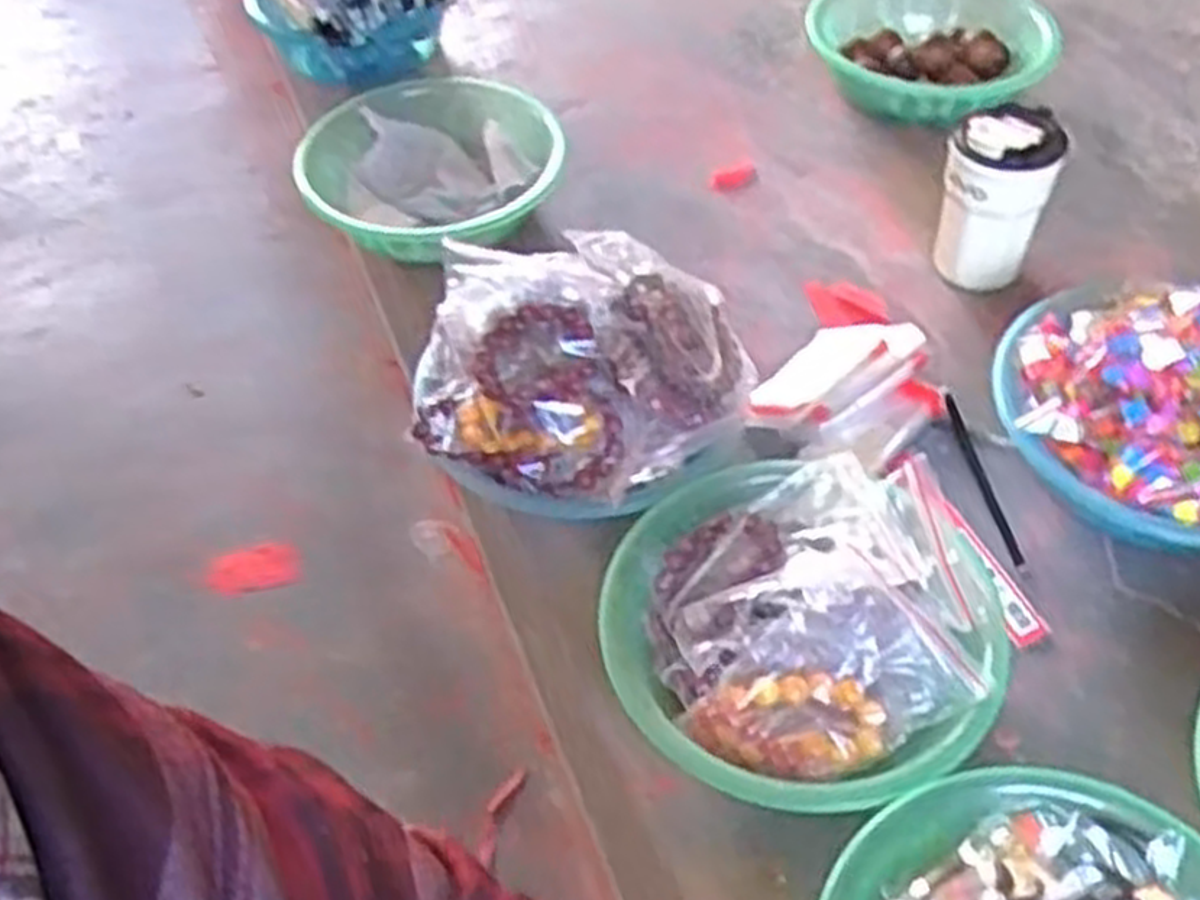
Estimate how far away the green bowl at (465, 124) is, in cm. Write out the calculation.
Opposite edges: (292, 168), (563, 168)
True size ~ 25.3 cm
Apparent size = 563 - 292 = 271 px
Focal length ~ 1160 px
Depth = focal length * true size / apparent size = 1160 * 25.3 / 271 = 108.3 cm
